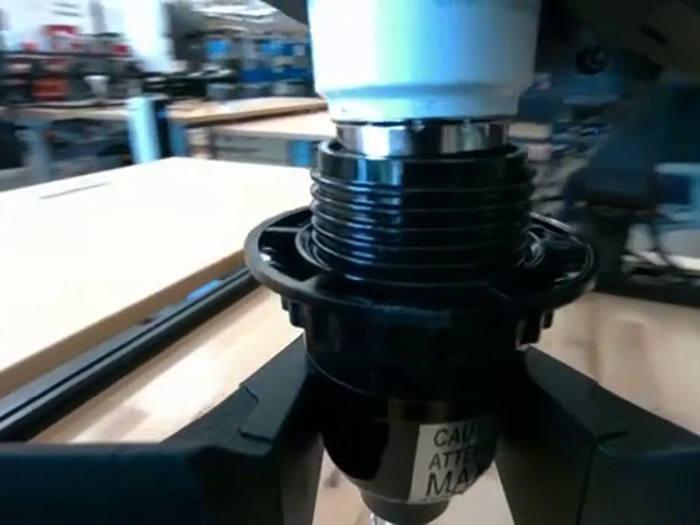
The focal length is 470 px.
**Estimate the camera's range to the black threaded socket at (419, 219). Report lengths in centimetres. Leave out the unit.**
6.9

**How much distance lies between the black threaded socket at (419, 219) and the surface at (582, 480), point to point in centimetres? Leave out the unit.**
4.1

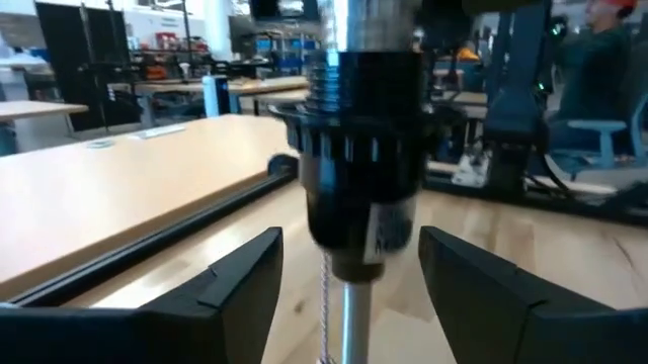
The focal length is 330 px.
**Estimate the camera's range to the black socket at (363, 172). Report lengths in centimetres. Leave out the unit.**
9.1

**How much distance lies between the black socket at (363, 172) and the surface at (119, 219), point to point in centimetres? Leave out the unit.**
55.8

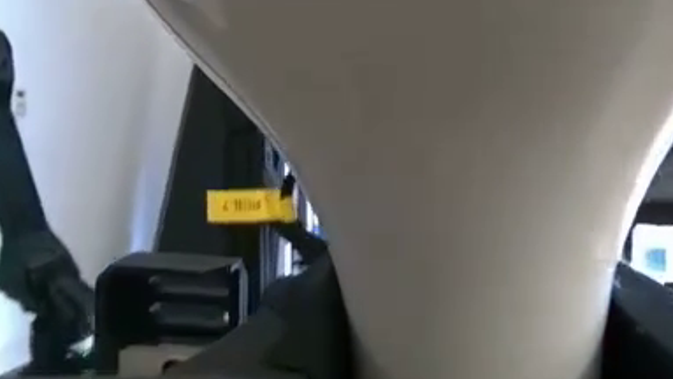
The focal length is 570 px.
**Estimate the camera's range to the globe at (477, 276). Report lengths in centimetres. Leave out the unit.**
6.3

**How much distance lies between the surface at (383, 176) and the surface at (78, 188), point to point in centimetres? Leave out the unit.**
307.6

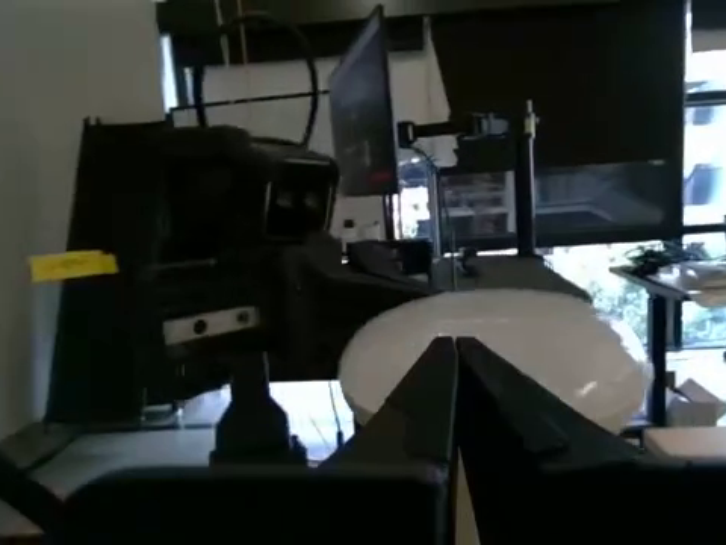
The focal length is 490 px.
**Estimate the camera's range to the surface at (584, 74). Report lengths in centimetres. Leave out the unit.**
287.6

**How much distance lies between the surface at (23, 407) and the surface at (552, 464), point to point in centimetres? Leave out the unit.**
346.0

